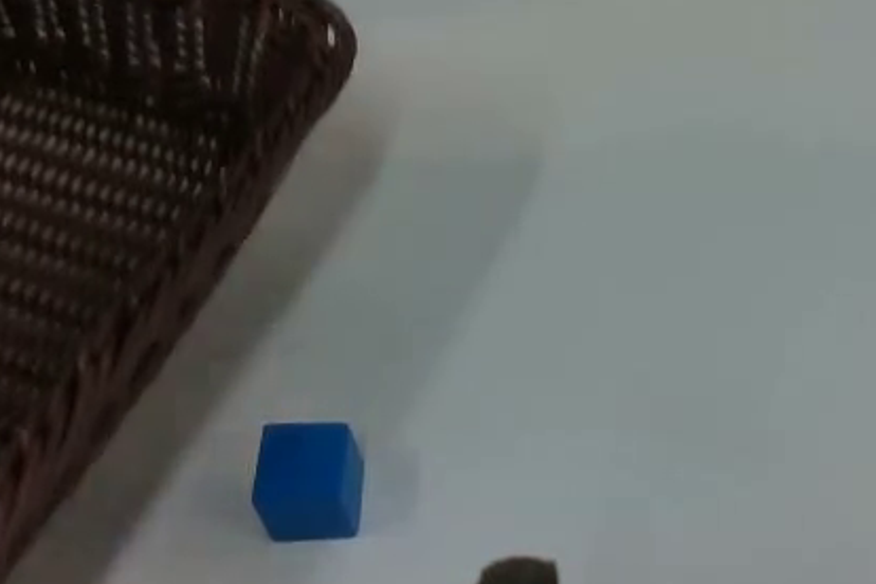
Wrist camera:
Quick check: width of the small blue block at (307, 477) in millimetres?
Approx. 36 mm.

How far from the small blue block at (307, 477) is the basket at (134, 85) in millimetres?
Approx. 238 mm.

